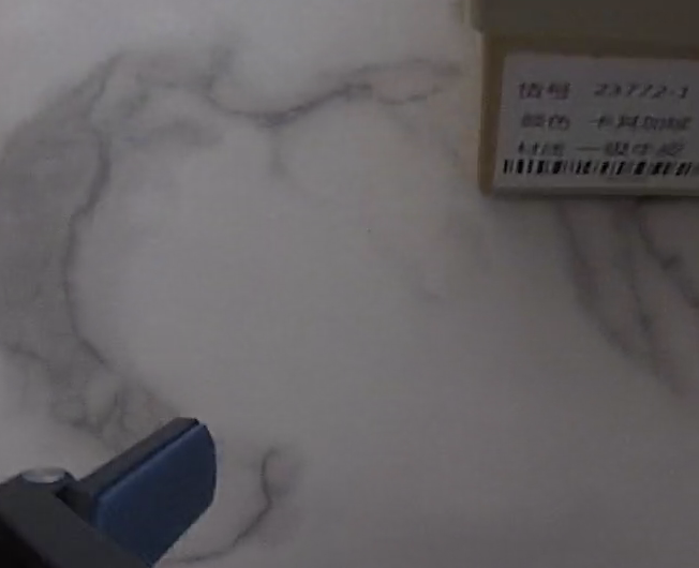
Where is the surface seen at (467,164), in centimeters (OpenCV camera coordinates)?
(3.1, -3.2, 20.8)

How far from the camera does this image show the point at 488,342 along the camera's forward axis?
0.190m

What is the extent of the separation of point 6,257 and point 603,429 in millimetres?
166

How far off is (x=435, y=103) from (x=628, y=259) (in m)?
0.068

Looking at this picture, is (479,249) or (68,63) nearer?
(479,249)

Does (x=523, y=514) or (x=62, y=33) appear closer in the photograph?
(x=523, y=514)

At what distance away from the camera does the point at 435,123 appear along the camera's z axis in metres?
0.214

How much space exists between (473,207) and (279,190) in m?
0.052

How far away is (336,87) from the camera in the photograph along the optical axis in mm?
222

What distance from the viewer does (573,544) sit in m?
0.169

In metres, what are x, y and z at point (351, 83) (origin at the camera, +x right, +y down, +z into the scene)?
(0.000, -0.057, 0.222)

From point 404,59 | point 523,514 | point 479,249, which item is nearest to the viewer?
point 523,514

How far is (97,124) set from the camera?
0.744ft

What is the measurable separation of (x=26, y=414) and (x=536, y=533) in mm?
130

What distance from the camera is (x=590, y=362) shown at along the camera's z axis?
185mm

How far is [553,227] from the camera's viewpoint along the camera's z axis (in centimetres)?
19.8

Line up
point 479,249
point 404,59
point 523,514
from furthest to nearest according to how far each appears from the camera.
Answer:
point 404,59 → point 479,249 → point 523,514

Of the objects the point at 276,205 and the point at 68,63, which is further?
the point at 68,63

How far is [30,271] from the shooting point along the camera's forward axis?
211 mm

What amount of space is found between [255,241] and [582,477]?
0.329ft

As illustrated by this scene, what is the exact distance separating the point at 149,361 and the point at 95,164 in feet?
0.206

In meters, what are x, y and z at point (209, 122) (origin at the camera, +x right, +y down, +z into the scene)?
(-0.040, -0.045, 0.222)

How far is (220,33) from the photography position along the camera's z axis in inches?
9.23
